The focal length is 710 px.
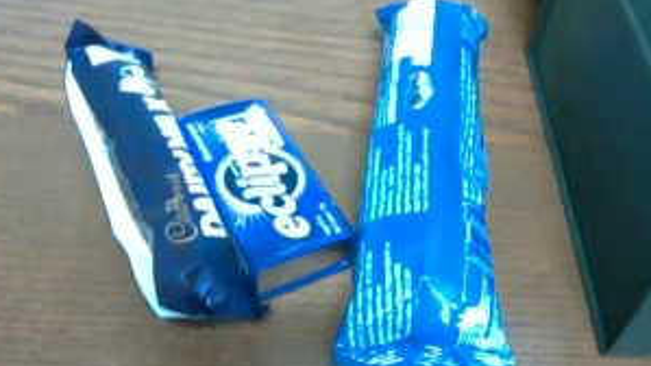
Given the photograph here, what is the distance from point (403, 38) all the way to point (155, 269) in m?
0.140

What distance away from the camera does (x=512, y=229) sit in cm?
28.1

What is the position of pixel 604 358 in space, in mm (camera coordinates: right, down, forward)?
(101, 63, 241)

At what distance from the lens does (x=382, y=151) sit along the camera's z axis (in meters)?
0.261

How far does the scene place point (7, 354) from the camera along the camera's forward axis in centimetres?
23.5

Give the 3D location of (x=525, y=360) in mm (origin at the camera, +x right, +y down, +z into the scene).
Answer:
(71, 63, 239)

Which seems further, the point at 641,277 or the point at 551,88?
the point at 551,88

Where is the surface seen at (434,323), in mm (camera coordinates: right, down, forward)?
(34, 44, 215)

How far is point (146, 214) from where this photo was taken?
0.808 feet

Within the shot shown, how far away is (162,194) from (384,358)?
93 millimetres

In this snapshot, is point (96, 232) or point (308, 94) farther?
point (308, 94)

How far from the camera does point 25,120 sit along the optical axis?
307mm

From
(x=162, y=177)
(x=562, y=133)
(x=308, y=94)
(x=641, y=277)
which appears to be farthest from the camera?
(x=308, y=94)

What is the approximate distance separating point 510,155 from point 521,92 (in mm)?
47

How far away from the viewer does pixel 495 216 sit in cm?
28.6

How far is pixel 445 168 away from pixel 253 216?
68 mm

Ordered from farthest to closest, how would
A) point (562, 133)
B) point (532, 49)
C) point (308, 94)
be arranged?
point (532, 49), point (308, 94), point (562, 133)

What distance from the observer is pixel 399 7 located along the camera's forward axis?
0.322m

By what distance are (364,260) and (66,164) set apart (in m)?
0.131

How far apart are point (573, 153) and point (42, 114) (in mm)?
220

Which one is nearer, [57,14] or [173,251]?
[173,251]

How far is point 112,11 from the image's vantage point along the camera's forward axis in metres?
0.363

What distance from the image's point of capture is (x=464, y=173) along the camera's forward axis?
0.801ft
